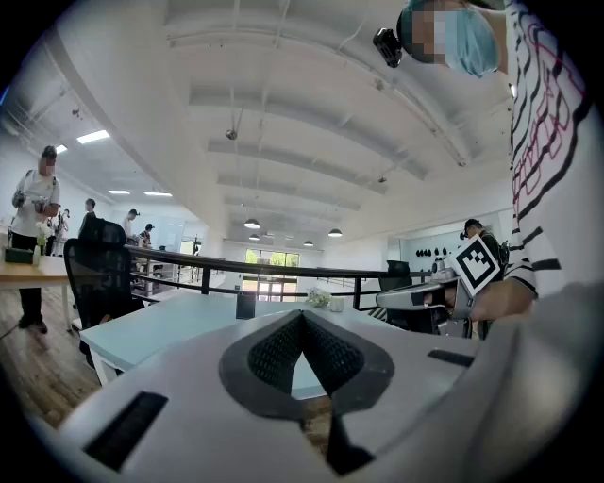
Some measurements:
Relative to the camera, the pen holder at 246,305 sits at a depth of 0.64 meters.
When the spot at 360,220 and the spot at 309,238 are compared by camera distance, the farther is the spot at 309,238.
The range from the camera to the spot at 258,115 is 2.25 meters.
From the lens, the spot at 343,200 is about 5.70 meters away.
